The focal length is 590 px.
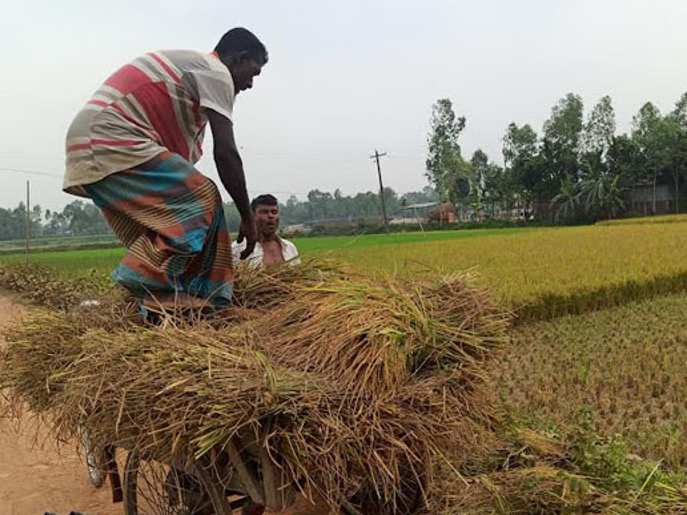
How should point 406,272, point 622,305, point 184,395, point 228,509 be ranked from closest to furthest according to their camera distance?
point 184,395 → point 228,509 → point 406,272 → point 622,305

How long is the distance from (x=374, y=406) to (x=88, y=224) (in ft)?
262

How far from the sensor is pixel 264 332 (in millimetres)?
2291

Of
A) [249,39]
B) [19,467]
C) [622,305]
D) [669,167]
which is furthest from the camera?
[669,167]

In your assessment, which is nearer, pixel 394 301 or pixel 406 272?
pixel 394 301

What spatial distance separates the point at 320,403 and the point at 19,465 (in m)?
3.14

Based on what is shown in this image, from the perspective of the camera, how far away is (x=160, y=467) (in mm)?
2322

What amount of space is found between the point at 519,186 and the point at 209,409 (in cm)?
4017

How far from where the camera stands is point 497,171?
44.5 meters

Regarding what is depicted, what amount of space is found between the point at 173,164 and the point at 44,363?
0.95 metres

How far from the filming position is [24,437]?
4.63 m

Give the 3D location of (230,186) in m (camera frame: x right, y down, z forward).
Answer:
(-0.44, -0.28, 2.40)

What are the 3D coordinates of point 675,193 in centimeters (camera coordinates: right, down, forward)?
(2069, -399, 3528)

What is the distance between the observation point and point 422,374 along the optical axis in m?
2.03

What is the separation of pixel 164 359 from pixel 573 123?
45.6 m

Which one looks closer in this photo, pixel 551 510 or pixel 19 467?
pixel 551 510

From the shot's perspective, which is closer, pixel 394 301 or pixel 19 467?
pixel 394 301

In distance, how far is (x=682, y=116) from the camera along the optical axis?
4136cm

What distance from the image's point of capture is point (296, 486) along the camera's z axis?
1.89m

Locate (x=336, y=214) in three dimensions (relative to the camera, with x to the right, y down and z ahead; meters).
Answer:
(-0.84, -5.39, 75.51)

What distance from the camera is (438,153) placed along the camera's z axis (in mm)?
45906

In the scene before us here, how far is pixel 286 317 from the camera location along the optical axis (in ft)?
7.74

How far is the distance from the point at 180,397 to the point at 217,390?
4.7 inches
